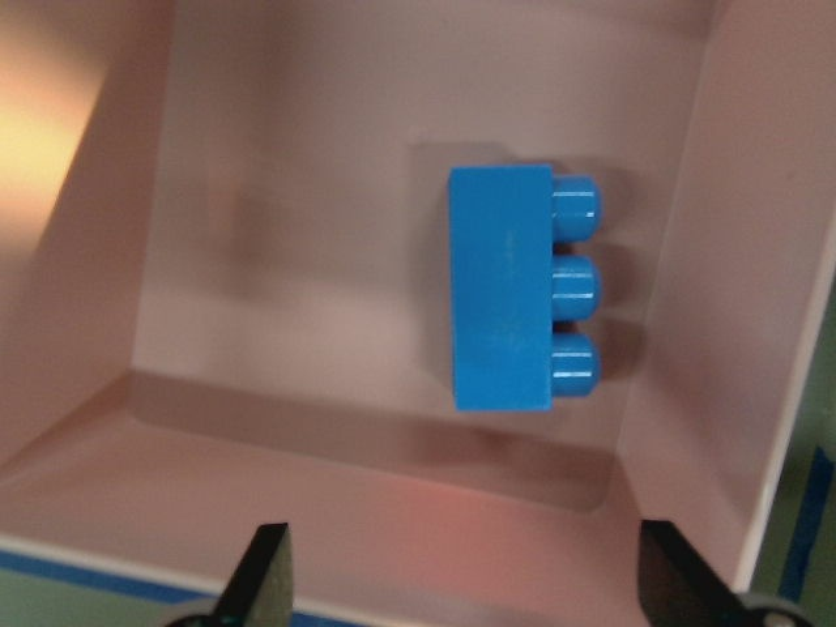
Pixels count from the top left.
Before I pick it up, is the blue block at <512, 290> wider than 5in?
Nope
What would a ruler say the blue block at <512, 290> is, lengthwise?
3.8in
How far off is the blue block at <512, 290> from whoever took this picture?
9.4in
